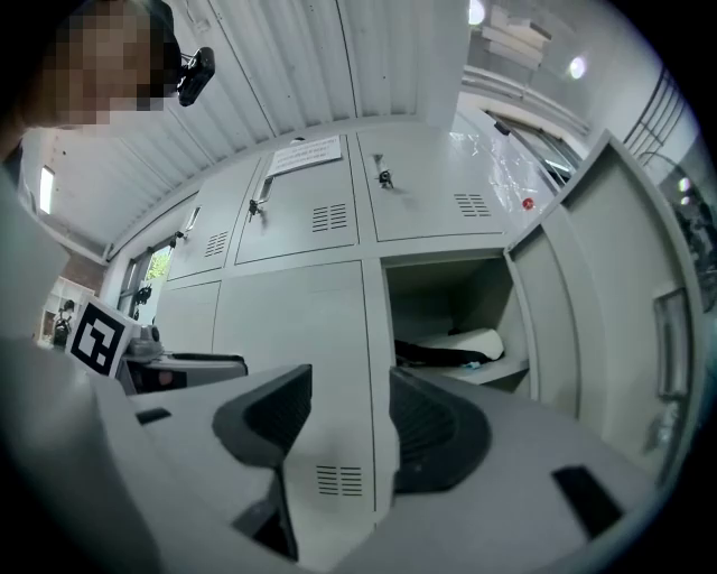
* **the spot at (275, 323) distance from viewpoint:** 26 cm.
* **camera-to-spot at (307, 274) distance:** 28 cm.
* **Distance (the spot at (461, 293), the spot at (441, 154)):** 42 cm.
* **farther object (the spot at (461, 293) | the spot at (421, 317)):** The spot at (421, 317).
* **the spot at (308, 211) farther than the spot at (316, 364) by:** 10 cm.
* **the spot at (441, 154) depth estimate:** 34 cm.
